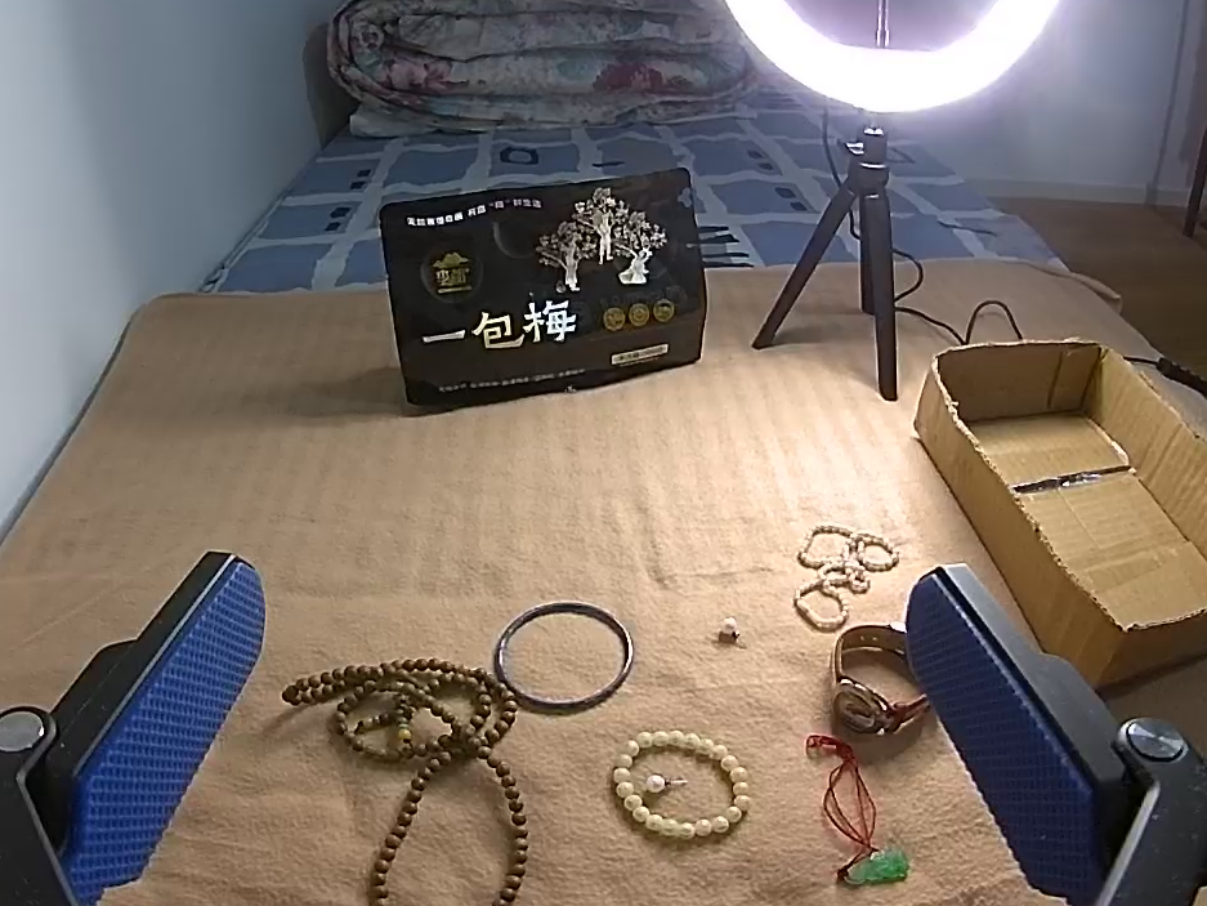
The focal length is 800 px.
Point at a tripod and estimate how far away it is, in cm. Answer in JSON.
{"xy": [864, 193], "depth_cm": 57.4}
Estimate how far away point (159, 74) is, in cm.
72.2
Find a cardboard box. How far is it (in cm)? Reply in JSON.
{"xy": [1136, 554], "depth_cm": 39.9}
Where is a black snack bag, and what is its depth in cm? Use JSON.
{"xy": [521, 288], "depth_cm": 57.4}
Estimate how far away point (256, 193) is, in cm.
102.2
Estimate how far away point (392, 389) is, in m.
0.61
